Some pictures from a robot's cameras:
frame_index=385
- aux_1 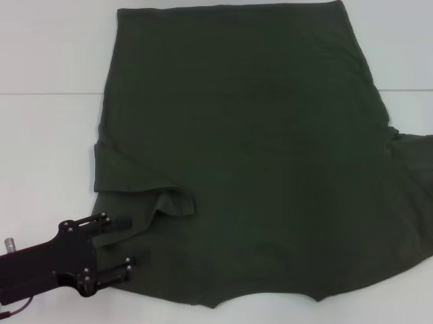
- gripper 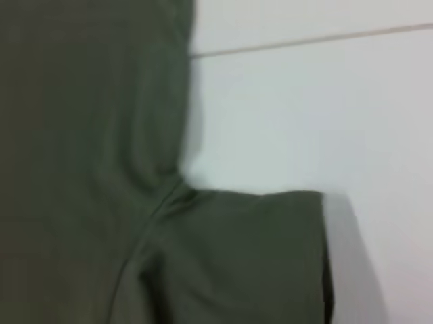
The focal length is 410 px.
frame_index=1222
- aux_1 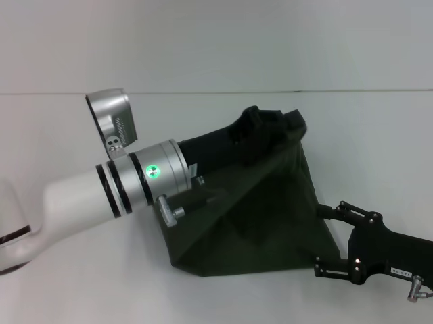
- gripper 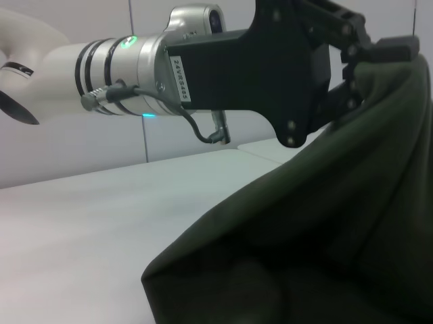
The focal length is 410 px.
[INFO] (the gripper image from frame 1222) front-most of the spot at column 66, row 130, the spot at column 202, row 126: the spot at column 66, row 130
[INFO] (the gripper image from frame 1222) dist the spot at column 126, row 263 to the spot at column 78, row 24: 48 centimetres
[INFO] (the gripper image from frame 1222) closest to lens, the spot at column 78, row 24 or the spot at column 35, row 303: the spot at column 35, row 303
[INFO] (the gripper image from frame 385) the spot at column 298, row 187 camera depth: 26 centimetres
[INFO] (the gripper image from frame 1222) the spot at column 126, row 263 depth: 43 centimetres
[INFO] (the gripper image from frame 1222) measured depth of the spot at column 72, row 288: 39 centimetres
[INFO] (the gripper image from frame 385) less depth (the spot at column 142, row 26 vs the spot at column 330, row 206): the spot at column 330, row 206
